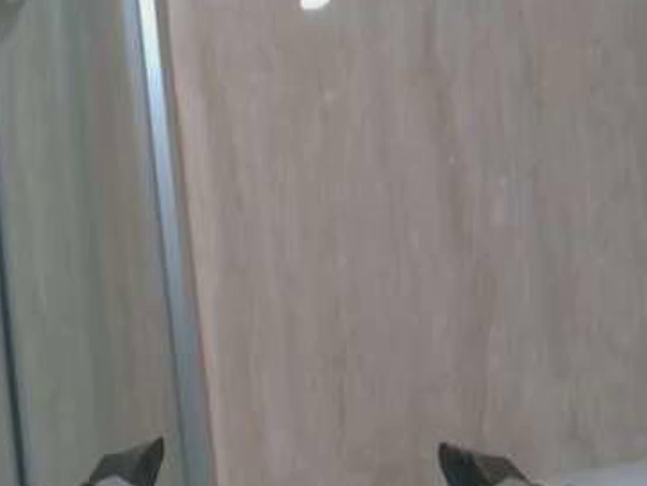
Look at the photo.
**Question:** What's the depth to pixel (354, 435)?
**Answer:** Approx. 25.5 in.

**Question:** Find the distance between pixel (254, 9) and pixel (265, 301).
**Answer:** Approx. 10.4 in.

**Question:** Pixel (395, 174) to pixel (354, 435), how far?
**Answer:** Approx. 9.0 in.

